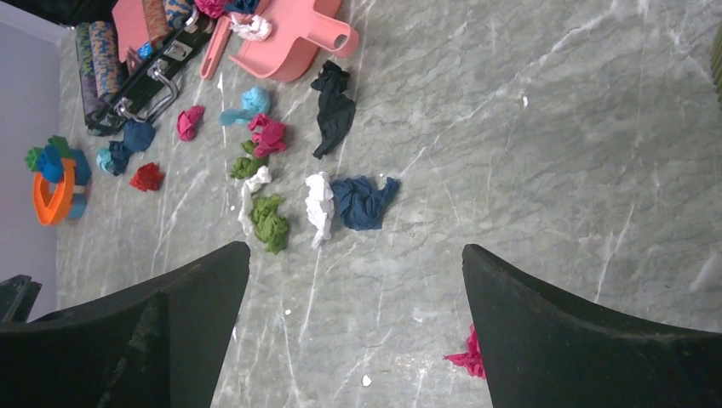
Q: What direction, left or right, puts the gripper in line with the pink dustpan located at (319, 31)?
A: Left
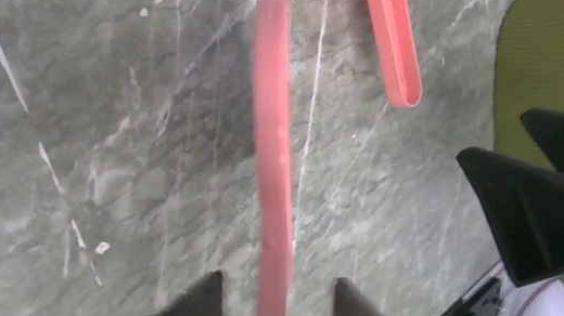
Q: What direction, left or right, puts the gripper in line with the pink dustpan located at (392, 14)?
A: Right
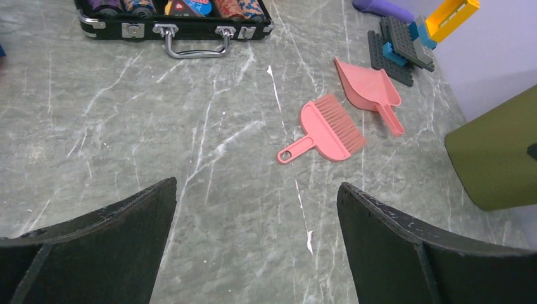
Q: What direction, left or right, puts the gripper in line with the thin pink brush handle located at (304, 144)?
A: Right
